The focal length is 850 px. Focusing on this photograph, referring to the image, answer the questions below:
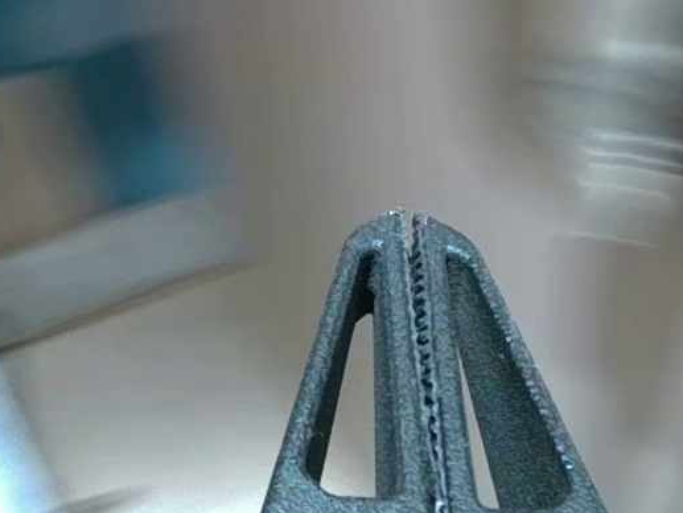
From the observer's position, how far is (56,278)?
5.133 ft

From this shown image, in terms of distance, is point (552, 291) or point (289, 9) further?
point (289, 9)

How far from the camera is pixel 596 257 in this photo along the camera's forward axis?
374 mm

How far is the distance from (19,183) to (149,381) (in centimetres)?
69.4

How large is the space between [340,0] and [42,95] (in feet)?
5.650

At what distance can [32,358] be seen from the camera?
1450 millimetres

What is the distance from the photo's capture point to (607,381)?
41.2 centimetres

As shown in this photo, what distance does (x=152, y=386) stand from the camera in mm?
1357

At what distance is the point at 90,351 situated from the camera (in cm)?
143.8

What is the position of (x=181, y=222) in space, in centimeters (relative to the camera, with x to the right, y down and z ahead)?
(-30.9, -6.2, 163.4)

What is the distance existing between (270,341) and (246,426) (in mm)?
155

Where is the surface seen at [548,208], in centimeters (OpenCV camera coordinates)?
(9.6, -2.2, 39.8)

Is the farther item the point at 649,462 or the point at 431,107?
the point at 431,107

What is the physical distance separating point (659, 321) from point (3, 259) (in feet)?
4.948

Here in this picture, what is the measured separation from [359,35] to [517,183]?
0.161 meters

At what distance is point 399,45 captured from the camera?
47.4 centimetres

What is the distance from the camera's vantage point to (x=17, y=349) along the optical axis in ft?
4.860

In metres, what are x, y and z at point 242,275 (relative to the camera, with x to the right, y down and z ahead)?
(-0.168, 0.034, 1.427)

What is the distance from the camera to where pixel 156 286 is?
4.964ft

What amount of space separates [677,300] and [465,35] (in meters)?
0.158

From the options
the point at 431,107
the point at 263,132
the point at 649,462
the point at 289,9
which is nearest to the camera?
the point at 649,462

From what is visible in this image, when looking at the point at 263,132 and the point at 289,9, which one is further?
the point at 263,132

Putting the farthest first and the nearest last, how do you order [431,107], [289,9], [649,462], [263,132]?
1. [263,132]
2. [289,9]
3. [431,107]
4. [649,462]
